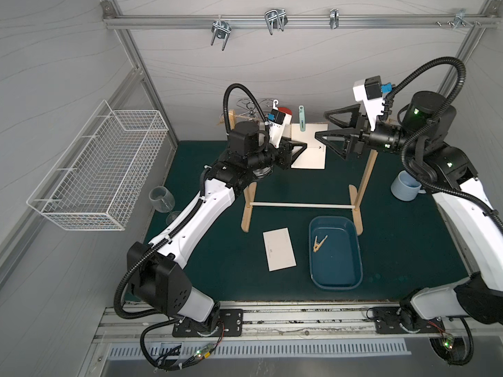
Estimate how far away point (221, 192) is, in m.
0.519
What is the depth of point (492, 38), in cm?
83.4
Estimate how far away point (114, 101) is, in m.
0.800
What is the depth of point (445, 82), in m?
1.012
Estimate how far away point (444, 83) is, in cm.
101.5
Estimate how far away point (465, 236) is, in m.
0.437
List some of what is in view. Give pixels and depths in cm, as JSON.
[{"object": "small metal bracket", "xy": [334, 22], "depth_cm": 79.6}, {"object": "aluminium cross bar", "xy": [485, 20], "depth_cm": 80.6}, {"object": "right metal bracket", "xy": [460, 19], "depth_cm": 78.6}, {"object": "white wire basket", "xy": [111, 161], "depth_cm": 73.6}]
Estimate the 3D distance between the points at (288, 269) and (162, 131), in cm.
61.1
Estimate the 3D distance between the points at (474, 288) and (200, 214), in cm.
51.8
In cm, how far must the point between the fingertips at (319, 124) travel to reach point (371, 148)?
11.9
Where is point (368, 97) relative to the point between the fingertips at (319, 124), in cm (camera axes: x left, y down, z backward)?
-7.8, -3.3, 8.6
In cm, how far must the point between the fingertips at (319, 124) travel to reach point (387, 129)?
13.7
